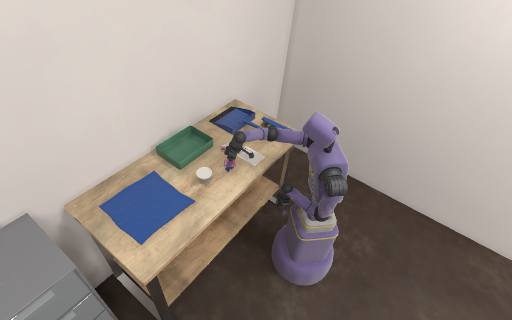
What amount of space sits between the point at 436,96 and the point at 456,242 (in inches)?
48.86

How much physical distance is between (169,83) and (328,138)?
0.910 metres

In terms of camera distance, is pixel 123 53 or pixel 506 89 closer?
pixel 123 53

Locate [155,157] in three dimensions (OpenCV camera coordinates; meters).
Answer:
(-0.582, -0.014, 1.671)

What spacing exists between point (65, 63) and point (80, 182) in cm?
58.6

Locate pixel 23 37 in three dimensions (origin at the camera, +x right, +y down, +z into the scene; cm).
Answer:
(-77.7, -40.9, 96.4)

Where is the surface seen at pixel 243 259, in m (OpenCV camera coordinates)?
(-0.092, 0.729, 2.113)

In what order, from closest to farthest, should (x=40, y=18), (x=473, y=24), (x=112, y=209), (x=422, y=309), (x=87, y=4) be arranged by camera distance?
(x=40, y=18), (x=87, y=4), (x=112, y=209), (x=473, y=24), (x=422, y=309)

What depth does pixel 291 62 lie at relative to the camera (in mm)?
2532

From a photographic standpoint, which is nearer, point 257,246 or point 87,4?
point 87,4

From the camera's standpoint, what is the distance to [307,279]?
1920 mm

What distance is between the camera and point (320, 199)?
4.930ft

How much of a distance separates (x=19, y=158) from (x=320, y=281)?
186.9cm

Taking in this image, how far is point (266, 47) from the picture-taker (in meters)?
2.202

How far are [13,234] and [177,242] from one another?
655 millimetres

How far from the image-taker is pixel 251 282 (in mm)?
1997

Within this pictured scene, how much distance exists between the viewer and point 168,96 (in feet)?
5.314

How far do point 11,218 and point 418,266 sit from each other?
2.522 m

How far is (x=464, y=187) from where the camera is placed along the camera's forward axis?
2.199 metres

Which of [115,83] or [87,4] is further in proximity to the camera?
[115,83]

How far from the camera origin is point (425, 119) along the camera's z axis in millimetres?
2106

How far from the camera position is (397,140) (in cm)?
232.3

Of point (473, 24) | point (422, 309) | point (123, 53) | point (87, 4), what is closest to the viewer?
point (87, 4)
